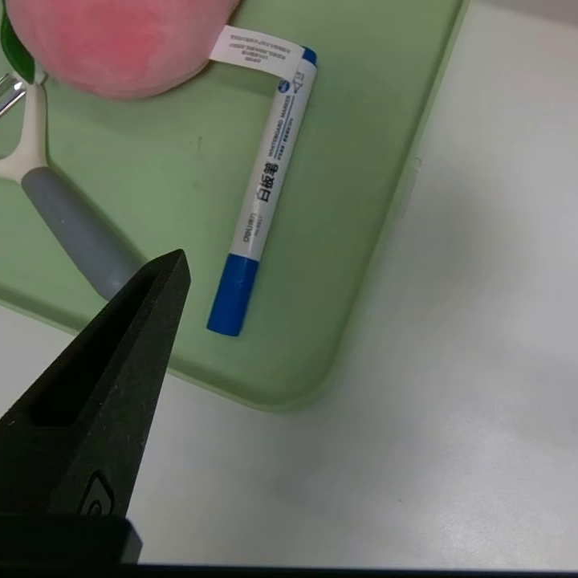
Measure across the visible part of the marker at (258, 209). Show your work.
Actual size: about 14.3 cm
Opposite edges: (222, 334), (305, 48)
Size in the image = sqrt((305 - 222)^2 + (334 - 48)^2) = 298 px
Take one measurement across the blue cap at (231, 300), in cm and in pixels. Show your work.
Actual size: about 3.8 cm
Opposite edges: (222, 334), (244, 257)
Size in the image = sqrt((244 - 222)^2 + (334 - 257)^2) = 80 px
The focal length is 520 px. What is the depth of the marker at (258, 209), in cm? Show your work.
Distance from the camera = focal length * actual size / size in the image = 520 * 14.3 / 298 = 25.0 cm
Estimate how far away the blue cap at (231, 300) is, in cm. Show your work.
Distance from the camera = focal length * actual size / size in the image = 520 * 3.8 / 80 = 24.7 cm
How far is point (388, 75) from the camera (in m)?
0.261
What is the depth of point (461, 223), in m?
0.252
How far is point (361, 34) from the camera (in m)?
0.265
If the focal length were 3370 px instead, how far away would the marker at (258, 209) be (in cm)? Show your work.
Distance from the camera = focal length * actual size / size in the image = 3370 * 14.3 / 298 = 161.7 cm
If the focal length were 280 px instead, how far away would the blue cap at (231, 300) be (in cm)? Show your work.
Distance from the camera = focal length * actual size / size in the image = 280 * 3.8 / 80 = 13.3 cm
